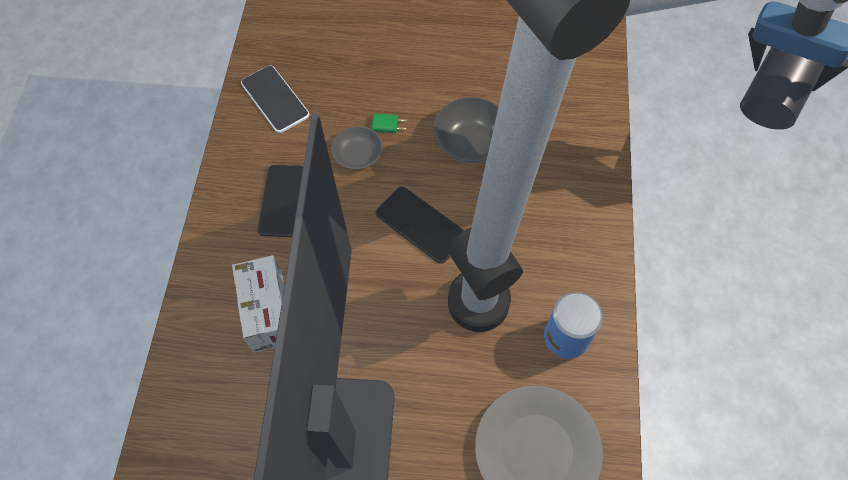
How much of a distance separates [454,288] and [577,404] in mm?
265

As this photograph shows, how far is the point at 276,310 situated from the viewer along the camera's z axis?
1122 mm

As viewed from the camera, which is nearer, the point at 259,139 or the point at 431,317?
the point at 431,317

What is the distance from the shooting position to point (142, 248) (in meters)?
2.19

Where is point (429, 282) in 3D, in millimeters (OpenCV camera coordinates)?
(9, 72, 1222)

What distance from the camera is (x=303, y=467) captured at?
833 millimetres

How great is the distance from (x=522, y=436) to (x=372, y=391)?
0.24 meters

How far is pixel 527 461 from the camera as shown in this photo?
1.08 m

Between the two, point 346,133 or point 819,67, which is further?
point 346,133

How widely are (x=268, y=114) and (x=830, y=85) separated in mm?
2005

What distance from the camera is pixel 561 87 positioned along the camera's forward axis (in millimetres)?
678

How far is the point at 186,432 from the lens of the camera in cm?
111.5

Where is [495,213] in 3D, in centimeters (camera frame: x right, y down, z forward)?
(8.7, -3.2, 87.6)

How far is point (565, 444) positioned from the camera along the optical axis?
1095mm

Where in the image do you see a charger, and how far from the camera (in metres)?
[386, 123], 1.348 metres

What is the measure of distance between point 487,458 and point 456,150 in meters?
0.56

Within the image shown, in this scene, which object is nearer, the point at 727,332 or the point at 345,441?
the point at 345,441

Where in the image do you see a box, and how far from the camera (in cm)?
(259, 300), 113.0 cm

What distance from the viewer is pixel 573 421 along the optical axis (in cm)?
110.3
